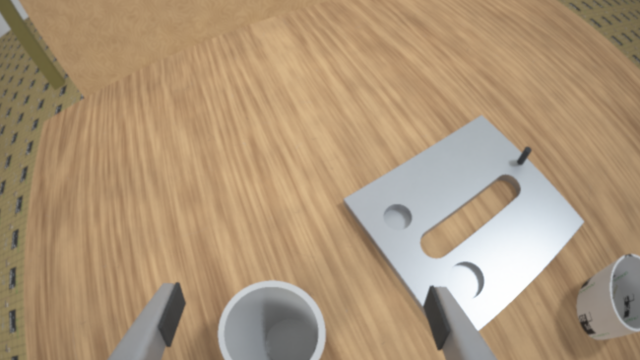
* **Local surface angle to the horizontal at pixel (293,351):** 0°
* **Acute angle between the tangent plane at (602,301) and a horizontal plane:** 89°
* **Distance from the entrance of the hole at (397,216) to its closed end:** 0.7 centimetres
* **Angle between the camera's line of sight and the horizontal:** 57°
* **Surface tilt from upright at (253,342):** 9°
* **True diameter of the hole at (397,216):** 2.0 centimetres
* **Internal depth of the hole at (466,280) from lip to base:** 0.6 centimetres
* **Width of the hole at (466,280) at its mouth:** 2.6 centimetres
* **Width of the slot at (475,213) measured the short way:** 2.2 centimetres
